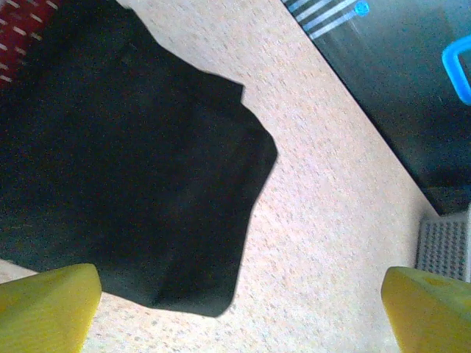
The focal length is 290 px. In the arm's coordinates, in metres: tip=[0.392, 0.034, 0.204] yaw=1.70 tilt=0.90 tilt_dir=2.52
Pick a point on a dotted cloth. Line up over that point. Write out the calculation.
Dotted cloth: at (23, 18)
Spot straight below the gripper: (111, 244)
Gap right in the picture ≈ -0.063 m
Gap up in the picture ≈ 0.154 m
Picture right, in the arm's axes = (cos(yaw), sin(yaw)) = (cos(1.70), sin(1.70)) = (-0.129, 0.992)
Picture up, in the arm's axes = (-sin(yaw), cos(yaw)) = (-0.992, -0.129)
Move = gap right × picture right + gap up × picture up = -0.063 × (-0.129, 0.992) + 0.154 × (-0.992, -0.129) = (-0.145, -0.082) m
Goal = tip + move = (0.392, 0.034) + (-0.145, -0.082) = (0.247, -0.048) m
Distance to move = √((-0.145)² + (-0.082)²) = 0.167 m
Lined up before the move (within 0.02 m)? 0.167 ≥ 0.02, so no
